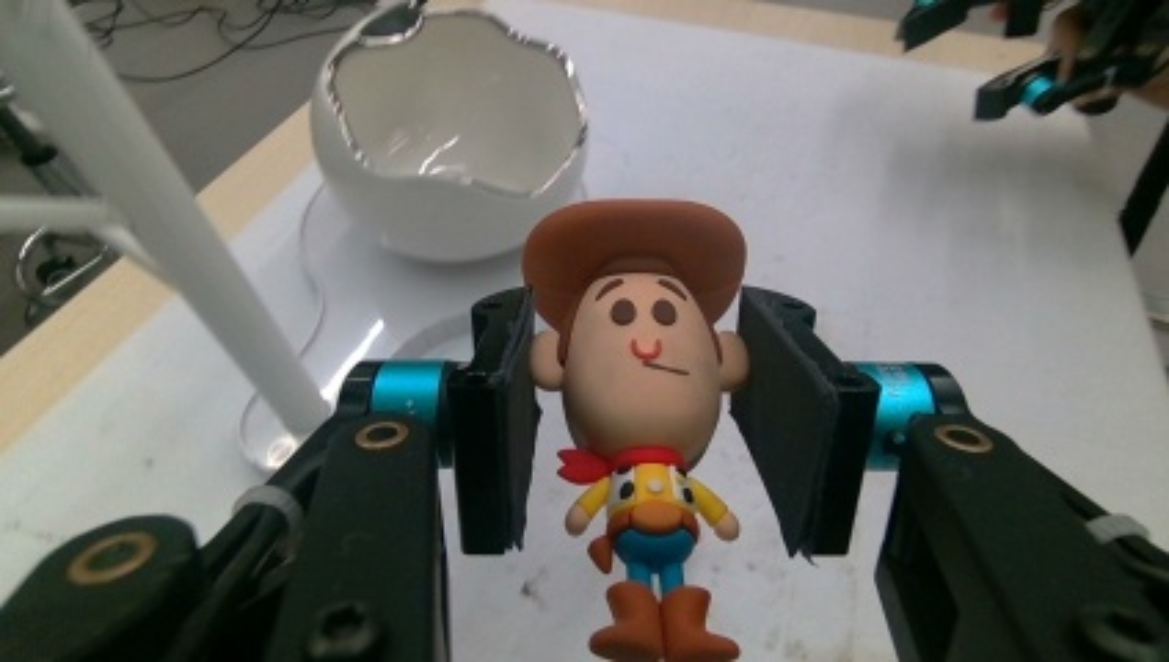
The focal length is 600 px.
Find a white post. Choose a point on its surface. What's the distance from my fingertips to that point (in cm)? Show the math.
Where the fingertips would meet: at (636, 370), depth ≈ 11.4 cm
White post: at (53, 64), depth ≈ 13.7 cm
Forward = object depth − fingertip depth = 13.7 − 11.4 = 2.3 cm
Right of the fingertips ≈ -13.2 cm
Down from the fingertips ≈ -6.9 cm
Total distance = √(forward² + right² + down²) = √(2.3² + (-13.2)² + (-6.9)²) = 15.1 cm
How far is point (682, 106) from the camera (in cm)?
44.5
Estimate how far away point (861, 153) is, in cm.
41.0
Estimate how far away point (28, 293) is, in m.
1.020
